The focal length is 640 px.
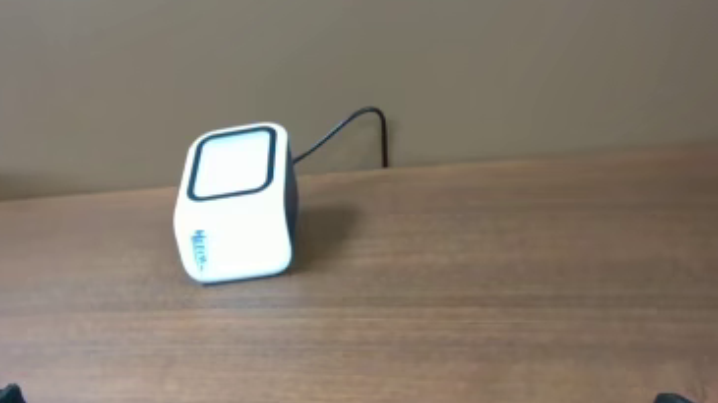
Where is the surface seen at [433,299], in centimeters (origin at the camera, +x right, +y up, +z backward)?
(5.0, -6.7, -43.7)

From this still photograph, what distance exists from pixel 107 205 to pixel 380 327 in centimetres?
40.2

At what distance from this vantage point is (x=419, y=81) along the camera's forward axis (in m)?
0.60

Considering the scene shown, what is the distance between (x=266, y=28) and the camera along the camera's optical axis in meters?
0.60

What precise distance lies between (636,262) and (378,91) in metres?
0.28

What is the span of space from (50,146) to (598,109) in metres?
0.59

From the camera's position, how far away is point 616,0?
1.753ft

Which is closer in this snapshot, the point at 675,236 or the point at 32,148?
the point at 675,236

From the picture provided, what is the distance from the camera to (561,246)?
0.47 m

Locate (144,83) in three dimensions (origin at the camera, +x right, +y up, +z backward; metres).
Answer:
(-0.224, 0.123, -0.655)

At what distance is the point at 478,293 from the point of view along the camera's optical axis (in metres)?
0.44

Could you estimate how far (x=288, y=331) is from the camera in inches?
17.04

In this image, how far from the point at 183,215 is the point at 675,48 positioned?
1.410ft

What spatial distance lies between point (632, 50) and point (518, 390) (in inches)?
13.39

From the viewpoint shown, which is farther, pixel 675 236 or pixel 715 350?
pixel 675 236

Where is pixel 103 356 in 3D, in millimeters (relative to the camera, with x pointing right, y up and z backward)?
(-180, -109, -443)

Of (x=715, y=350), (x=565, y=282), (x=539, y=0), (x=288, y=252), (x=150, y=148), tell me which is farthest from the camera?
(x=150, y=148)

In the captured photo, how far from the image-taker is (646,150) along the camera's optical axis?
0.58 metres

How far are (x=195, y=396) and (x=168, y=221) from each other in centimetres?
26.7

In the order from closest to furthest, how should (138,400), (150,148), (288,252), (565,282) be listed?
(138,400) < (565,282) < (288,252) < (150,148)

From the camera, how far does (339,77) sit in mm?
612

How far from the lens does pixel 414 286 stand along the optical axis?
455mm

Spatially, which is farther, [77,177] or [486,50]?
[77,177]
